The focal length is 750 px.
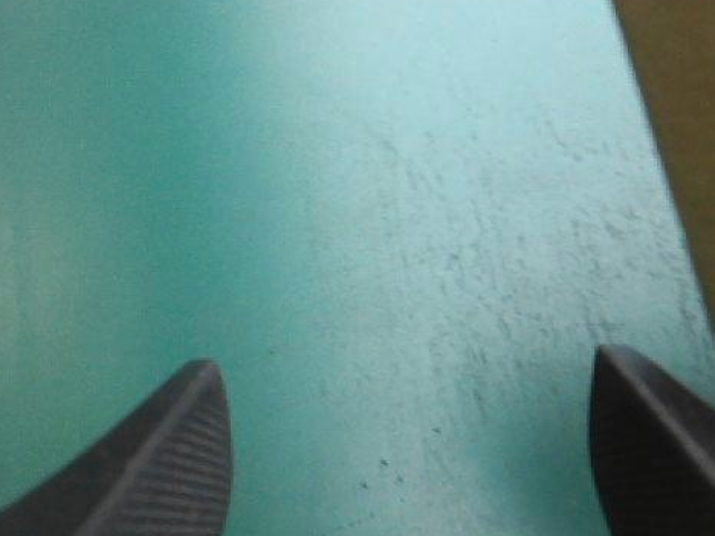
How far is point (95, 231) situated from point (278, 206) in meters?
0.102

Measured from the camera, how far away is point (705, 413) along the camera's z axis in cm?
9.3

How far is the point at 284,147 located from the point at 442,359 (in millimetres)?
161

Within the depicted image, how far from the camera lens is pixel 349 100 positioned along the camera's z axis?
464mm

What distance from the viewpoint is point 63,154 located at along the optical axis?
18.00 inches

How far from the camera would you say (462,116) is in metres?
0.453

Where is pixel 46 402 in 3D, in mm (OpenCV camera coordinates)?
(-152, 65, 390)

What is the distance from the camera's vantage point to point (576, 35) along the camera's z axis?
0.477m

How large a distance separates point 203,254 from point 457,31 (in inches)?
8.65

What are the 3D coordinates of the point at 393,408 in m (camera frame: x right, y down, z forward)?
(0.018, 0.069, 0.377)

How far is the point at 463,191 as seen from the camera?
429mm

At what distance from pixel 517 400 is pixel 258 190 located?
186 millimetres

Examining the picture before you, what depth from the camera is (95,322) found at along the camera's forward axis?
40.7 cm

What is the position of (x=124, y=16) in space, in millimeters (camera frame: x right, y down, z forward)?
(-155, -169, 506)

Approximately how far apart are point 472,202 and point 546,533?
176 mm

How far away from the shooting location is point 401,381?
0.382 meters

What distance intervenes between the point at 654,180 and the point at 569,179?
49mm

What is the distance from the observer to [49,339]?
0.405 m
